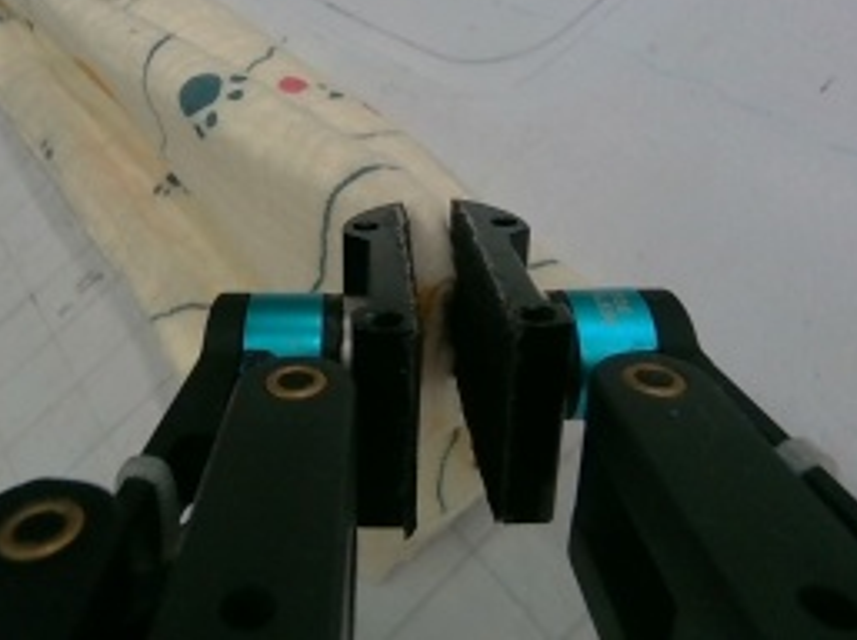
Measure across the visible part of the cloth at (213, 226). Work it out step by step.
Real span ≈ 7.9 cm
Edges: (137, 298), (353, 94)
Apparent span = √((353 − 137)² + (298 − 94)²) = 297 px
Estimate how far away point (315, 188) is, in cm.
12.8
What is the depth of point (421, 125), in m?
0.19
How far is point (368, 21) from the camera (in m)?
0.22
